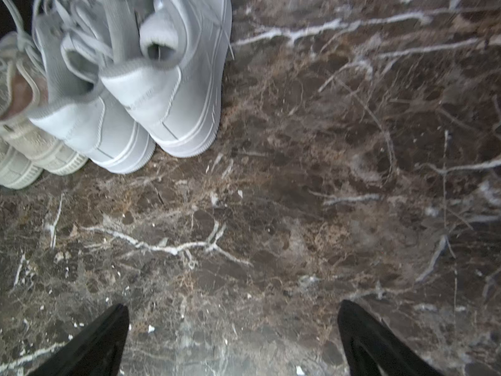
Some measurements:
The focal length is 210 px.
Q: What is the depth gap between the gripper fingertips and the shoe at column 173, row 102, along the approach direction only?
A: Looks like 13.5 cm.
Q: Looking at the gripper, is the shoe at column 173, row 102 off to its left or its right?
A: It's left for the shoe at column 173, row 102.
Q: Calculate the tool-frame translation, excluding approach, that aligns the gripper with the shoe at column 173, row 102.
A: Move the gripper 5.1 cm left and 7.2 cm up.
